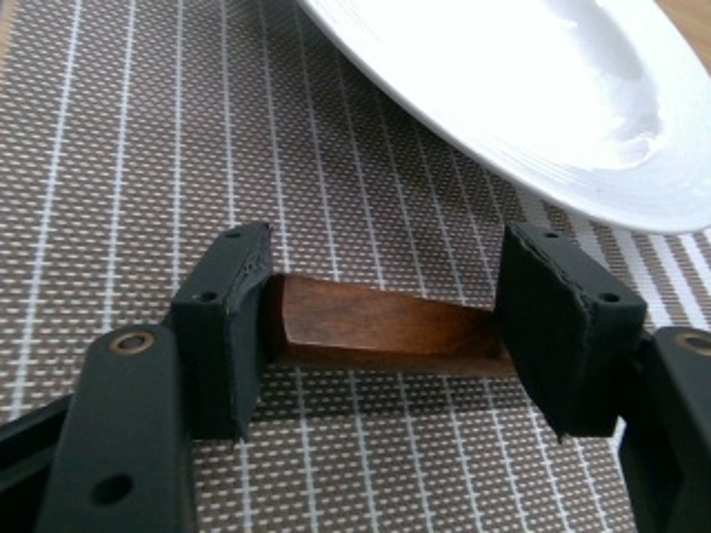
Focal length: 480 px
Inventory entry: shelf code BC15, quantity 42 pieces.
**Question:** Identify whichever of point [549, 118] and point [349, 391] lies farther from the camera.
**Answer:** Point [549, 118].

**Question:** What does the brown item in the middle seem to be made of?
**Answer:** It seems to be made of wood.

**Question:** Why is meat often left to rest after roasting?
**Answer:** Resting helps the meat hold on to its juices when it is cut.

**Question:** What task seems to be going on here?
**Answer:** A gripper seems to be grasping a brown wooden piece to pick it up or move it.

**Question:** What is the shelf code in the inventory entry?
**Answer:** BC15

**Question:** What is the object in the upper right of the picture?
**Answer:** It is a white plate or shallow dish.

